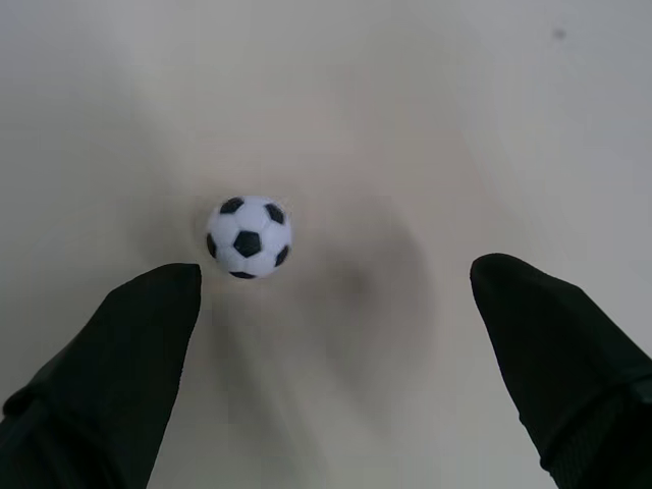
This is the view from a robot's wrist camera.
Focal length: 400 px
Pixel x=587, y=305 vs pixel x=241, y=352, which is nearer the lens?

Pixel x=587, y=305

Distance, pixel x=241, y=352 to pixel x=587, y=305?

7.9 centimetres

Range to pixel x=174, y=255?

10.6 centimetres

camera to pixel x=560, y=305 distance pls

6.9 centimetres

